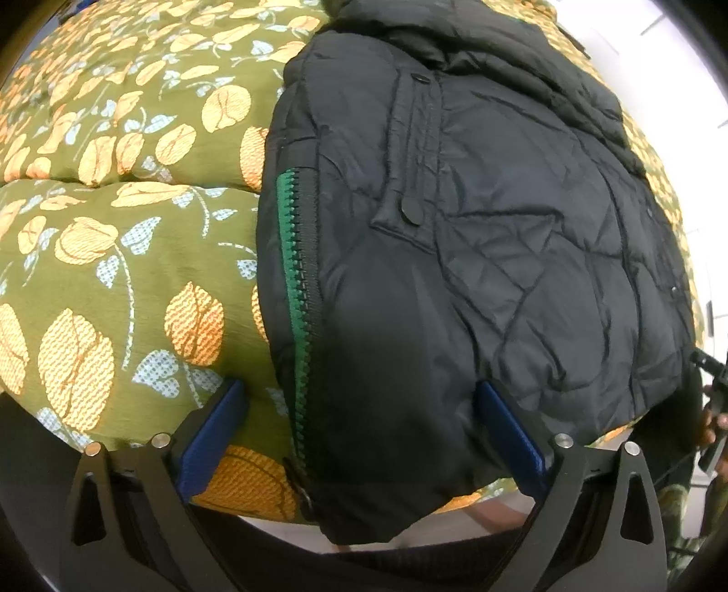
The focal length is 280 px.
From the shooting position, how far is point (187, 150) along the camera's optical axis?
11.4 centimetres

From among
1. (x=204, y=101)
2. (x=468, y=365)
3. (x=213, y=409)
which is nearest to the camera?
(x=213, y=409)

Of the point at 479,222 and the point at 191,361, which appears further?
the point at 479,222

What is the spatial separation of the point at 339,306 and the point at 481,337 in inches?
2.17

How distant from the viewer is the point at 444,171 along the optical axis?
0.12m

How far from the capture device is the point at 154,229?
0.09m

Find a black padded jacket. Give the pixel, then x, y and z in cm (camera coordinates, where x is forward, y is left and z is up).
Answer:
(478,255), at (11.1, -4.9, 1.9)

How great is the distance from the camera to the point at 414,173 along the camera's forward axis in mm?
115

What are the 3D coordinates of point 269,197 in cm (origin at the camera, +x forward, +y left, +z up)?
(10.1, 3.6, 4.0)

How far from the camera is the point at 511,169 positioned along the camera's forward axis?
0.12 meters

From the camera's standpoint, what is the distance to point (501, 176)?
12.1cm

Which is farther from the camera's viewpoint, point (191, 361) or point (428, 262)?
point (428, 262)

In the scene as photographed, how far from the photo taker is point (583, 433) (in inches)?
3.91

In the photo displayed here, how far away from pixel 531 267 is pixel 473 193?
45mm

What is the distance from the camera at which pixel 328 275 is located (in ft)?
0.28

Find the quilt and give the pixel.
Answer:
(114, 255)

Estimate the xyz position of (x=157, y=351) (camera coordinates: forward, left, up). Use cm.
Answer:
(7.7, 7.1, -1.7)

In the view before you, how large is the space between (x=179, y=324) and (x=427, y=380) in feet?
0.28

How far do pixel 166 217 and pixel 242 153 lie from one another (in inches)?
2.11
